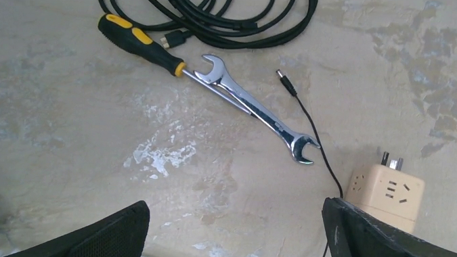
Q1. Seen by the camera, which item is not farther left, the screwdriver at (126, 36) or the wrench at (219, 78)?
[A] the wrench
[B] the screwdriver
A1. [A]

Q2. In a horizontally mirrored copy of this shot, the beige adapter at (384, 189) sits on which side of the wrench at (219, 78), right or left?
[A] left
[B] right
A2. [A]

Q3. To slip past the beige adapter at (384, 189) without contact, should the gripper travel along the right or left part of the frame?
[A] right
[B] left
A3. [B]

